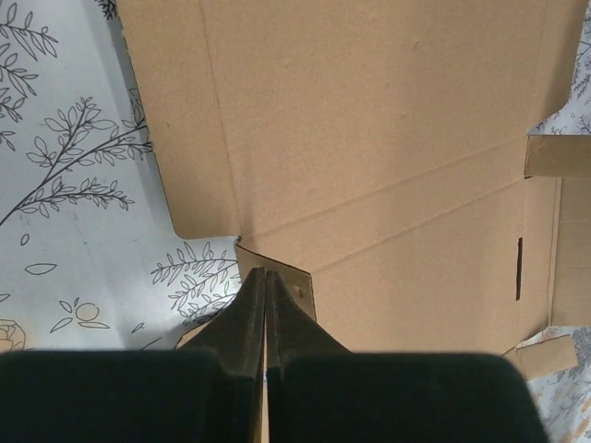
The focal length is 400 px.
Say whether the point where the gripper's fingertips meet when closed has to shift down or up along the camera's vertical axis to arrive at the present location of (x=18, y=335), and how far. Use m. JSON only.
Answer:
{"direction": "down", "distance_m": 0.019}

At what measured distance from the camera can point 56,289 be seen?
133mm

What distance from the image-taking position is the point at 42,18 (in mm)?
110

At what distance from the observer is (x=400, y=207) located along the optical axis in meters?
0.206

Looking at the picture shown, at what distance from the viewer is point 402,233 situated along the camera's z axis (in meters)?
0.212

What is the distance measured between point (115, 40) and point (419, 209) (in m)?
0.161

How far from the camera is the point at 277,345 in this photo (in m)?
0.078

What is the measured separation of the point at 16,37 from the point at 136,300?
94mm

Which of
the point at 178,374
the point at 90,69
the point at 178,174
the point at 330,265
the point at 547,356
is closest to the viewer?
the point at 178,374

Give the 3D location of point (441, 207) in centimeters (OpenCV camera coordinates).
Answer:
(8.0, -0.8, 22.2)

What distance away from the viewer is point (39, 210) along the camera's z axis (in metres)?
0.123

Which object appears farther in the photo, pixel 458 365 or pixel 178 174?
pixel 178 174

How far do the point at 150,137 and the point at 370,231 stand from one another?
114 millimetres

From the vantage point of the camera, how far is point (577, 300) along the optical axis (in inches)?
12.01

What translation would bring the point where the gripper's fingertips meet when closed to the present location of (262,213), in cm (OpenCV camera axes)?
(-0.3, -2.4, 1.6)

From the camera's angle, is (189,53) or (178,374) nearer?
(178,374)

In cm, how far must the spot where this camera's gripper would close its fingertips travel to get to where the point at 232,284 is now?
2.8

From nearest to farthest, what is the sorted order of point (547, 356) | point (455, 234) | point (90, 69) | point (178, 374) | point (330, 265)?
point (178, 374), point (90, 69), point (330, 265), point (455, 234), point (547, 356)

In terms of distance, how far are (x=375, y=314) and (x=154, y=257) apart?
4.89 inches

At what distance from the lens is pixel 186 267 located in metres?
0.157

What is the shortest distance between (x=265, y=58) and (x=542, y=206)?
0.220 m

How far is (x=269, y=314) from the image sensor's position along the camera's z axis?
0.098 m

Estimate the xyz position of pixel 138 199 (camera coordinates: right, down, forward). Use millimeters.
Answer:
(-56, -8, 139)

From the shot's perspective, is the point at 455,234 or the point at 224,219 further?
the point at 455,234

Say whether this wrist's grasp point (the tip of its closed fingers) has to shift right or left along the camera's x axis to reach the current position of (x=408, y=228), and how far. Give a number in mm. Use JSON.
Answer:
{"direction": "right", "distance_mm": 70}

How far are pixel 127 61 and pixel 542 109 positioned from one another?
23.4 cm

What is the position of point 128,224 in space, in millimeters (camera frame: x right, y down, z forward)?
(-60, 1, 140)
